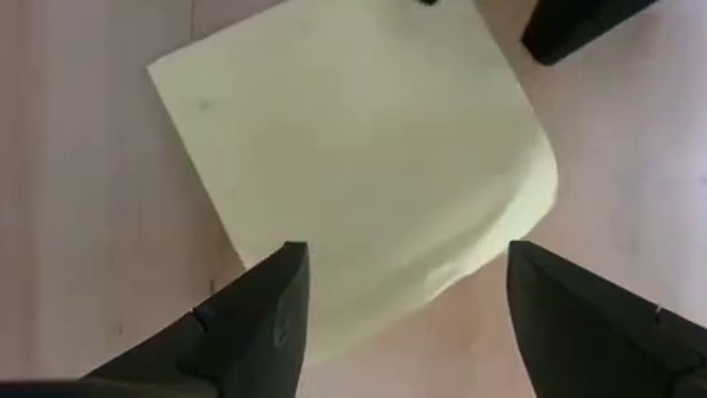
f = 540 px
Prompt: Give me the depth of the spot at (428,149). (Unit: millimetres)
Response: 138mm

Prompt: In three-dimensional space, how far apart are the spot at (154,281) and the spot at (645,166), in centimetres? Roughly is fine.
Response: 14cm

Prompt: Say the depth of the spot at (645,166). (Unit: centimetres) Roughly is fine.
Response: 16cm

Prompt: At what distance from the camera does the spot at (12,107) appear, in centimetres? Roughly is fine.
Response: 13cm

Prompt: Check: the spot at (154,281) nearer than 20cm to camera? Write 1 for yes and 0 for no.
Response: 1

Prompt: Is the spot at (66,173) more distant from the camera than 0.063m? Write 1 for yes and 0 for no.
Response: 1

